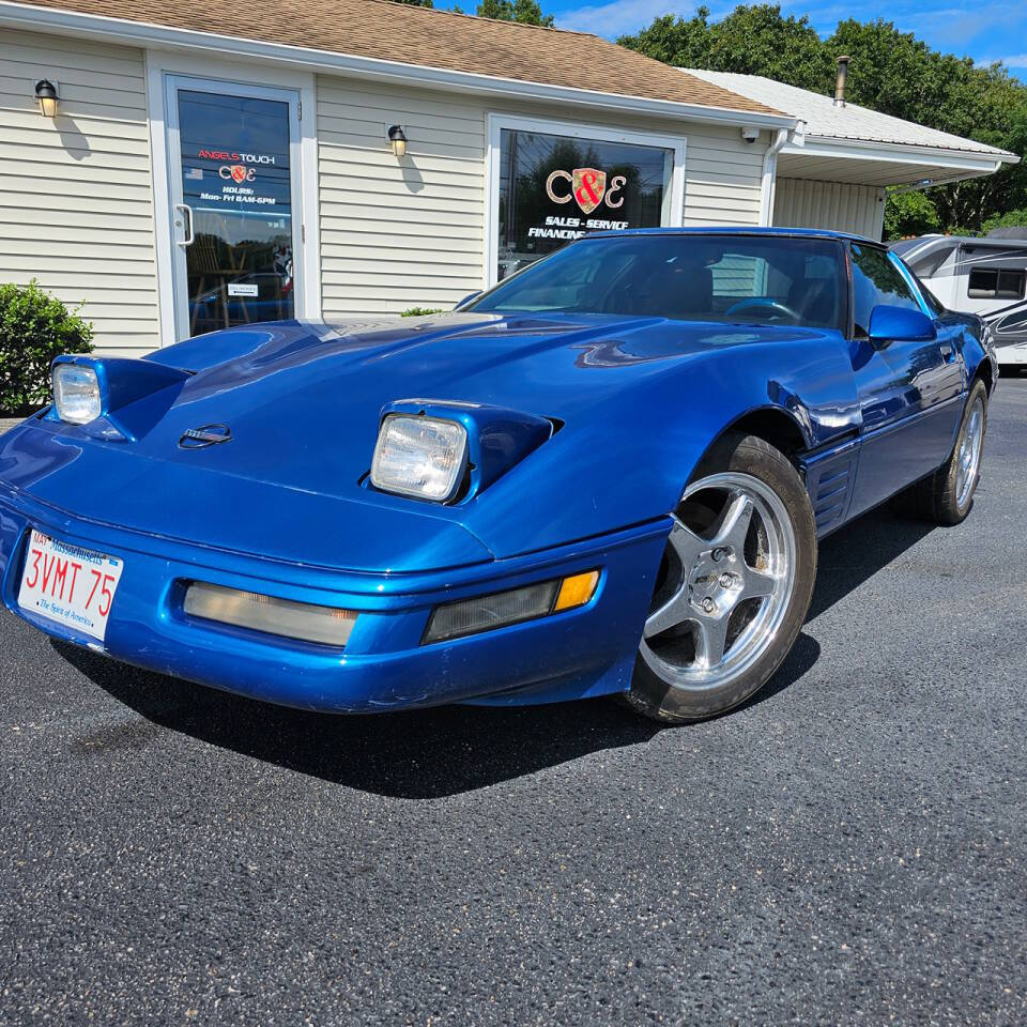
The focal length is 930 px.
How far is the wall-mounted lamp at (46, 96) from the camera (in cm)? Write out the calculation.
Endpoints: (46, 79), (48, 117)
True span ≈ 30.1 cm
Apparent span = √((48 - 46)² + (117 - 79)²) = 38 px
Depth = focal length × true span / apparent span = 930 × 30.1 / 38 = 736.7 cm
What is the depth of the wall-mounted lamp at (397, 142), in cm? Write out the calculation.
Endpoints: (393, 124), (403, 157)
True span ≈ 31.8 cm
Apparent span = √((403 - 393)² + (157 - 124)²) = 34 px
Depth = focal length × true span / apparent span = 930 × 31.8 / 34 = 869.8 cm
